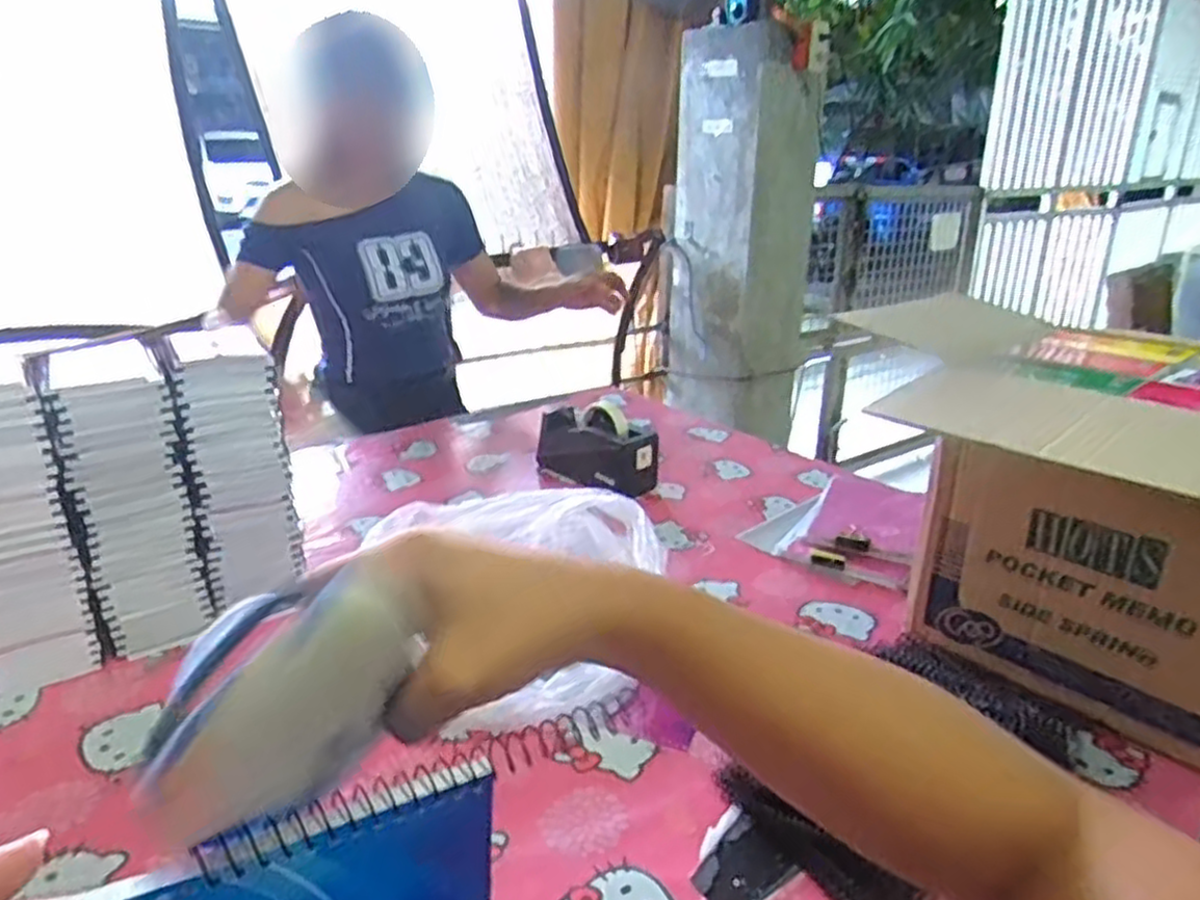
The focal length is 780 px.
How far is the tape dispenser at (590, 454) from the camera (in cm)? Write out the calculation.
Edge pixels: (536, 448), (659, 448)
Physical size: about 18.7 cm
Apparent size = 659 - 536 = 123 px
Depth = focal length * physical size / apparent size = 780 * 18.7 / 123 = 118.6 cm
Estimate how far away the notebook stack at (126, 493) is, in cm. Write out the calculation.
Edge pixels: (94, 372), (176, 644)
Physical size: about 28.4 cm
Apparent size = sqrt((176 - 94)^2 + (644 - 372)^2) = 284 px
Depth = focal length * physical size / apparent size = 780 * 28.4 / 284 = 78.0 cm
